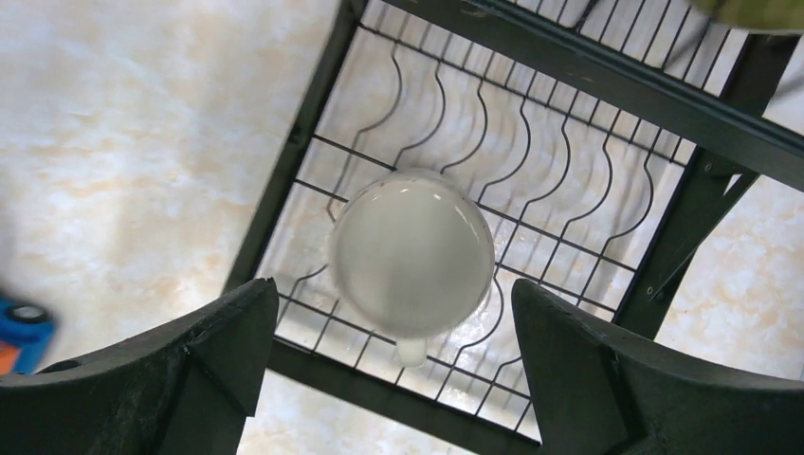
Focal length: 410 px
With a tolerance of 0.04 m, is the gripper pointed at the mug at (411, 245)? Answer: yep
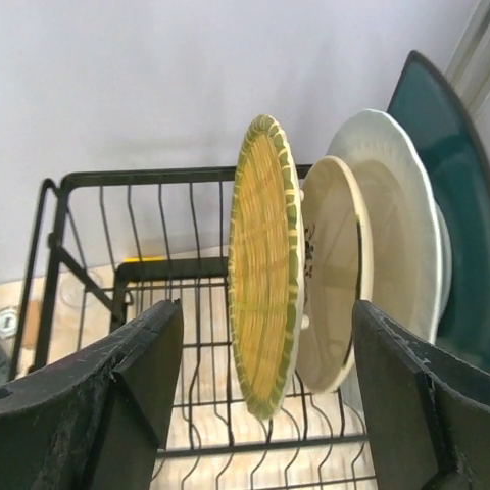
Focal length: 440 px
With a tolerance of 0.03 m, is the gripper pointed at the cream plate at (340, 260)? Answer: nope
